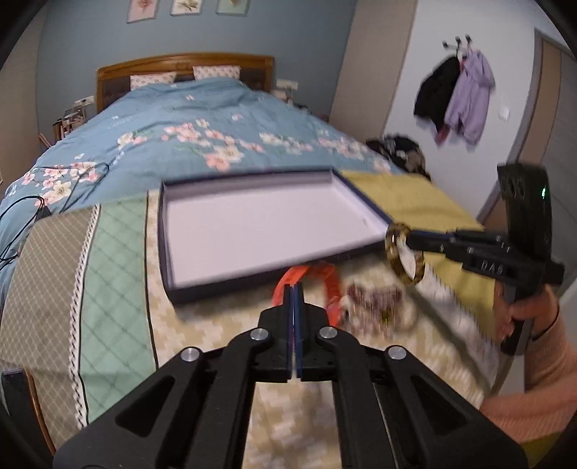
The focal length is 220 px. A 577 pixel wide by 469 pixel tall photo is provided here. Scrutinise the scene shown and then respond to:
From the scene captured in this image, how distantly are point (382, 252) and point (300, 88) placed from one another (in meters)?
2.50

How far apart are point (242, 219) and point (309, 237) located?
0.09 meters

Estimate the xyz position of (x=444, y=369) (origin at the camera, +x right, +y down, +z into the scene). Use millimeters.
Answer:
(167, 149, 163)

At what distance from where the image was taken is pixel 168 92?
4.281ft

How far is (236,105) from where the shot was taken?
1346mm

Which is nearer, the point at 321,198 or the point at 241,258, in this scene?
the point at 241,258

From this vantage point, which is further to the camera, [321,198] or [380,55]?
[380,55]

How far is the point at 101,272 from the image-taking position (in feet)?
0.59

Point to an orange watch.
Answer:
[330, 280]

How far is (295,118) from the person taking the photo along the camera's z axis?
1.17 m

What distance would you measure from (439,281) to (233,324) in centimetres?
28.0

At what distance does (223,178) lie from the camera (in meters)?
0.33

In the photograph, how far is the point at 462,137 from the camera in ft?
3.79

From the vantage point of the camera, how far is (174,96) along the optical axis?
1261 millimetres

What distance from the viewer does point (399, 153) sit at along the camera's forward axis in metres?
1.52

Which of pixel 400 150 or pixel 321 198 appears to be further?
pixel 400 150

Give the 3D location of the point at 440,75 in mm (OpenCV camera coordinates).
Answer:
(1116, -1173, 1054)
